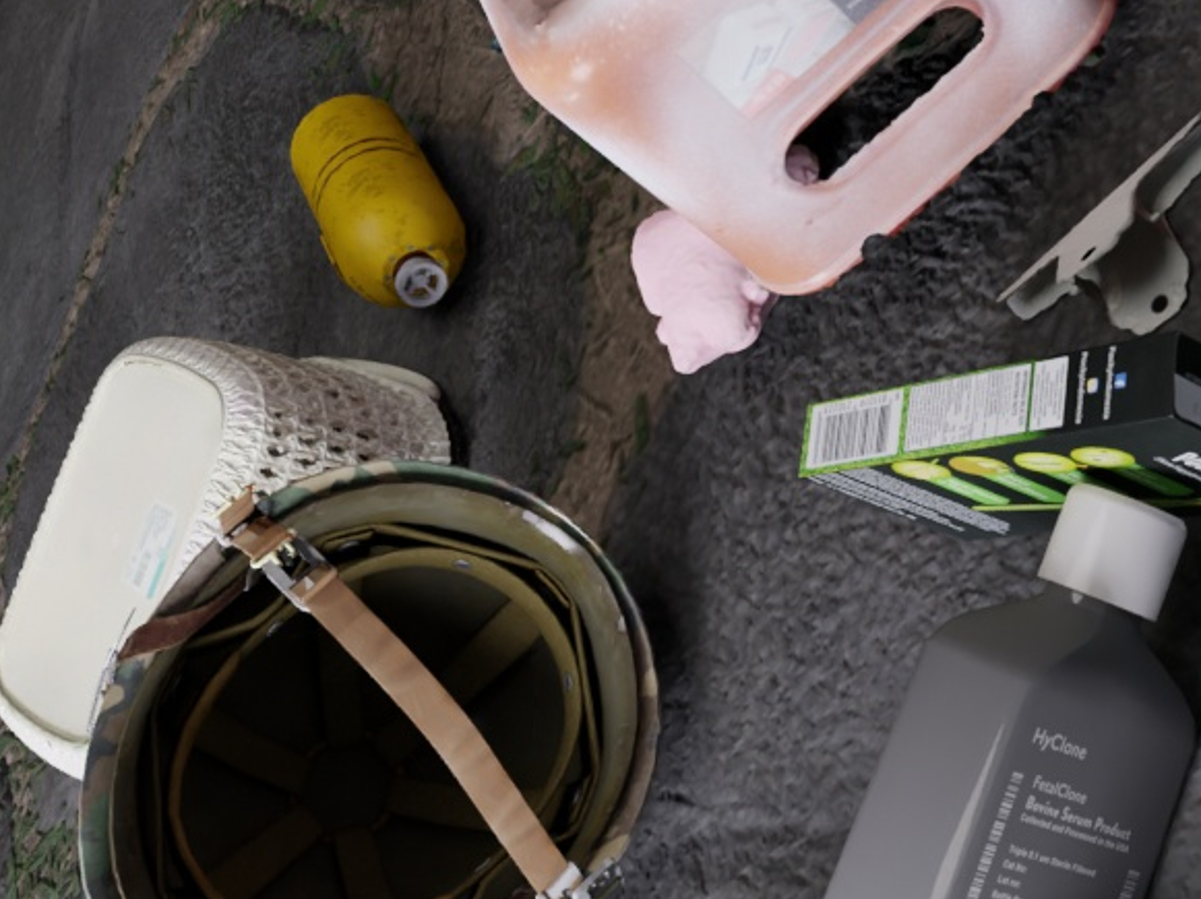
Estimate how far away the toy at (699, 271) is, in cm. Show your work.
Endpoints: (631, 268), (819, 177)
Real size ~ 8.6 cm
Apparent size = sqrt((819 - 631)**2 + (268 - 177)**2) = 209 px
Focal length ~ 1900 px
Distance = focal length * real size / apparent size = 1900 * 8.6 / 209 = 78.2 cm
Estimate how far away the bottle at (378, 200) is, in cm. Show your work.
Endpoints: (315, 106), (435, 306)
Real size ~ 12.7 cm
Apparent size = sqrt((435 - 315)**2 + (306 - 106)**2) = 233 px
Distance = focal length * real size / apparent size = 1900 * 12.7 / 233 = 103.6 cm
